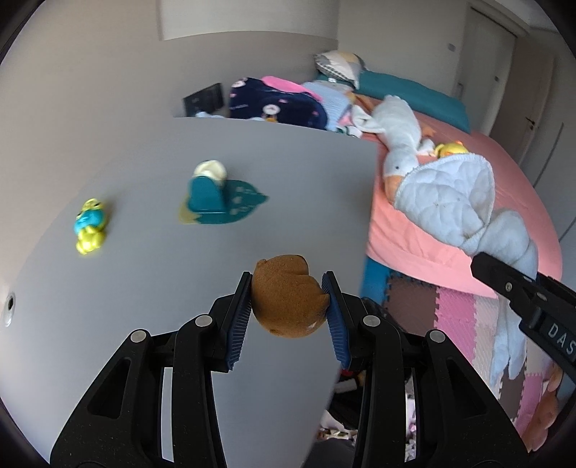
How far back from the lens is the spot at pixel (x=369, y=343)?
Maybe 2.7 in.
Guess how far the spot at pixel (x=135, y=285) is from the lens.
Estimated at 6.9 in.
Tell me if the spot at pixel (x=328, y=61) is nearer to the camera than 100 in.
yes
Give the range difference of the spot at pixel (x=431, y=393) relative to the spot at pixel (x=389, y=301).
I'd say -34.0 in.
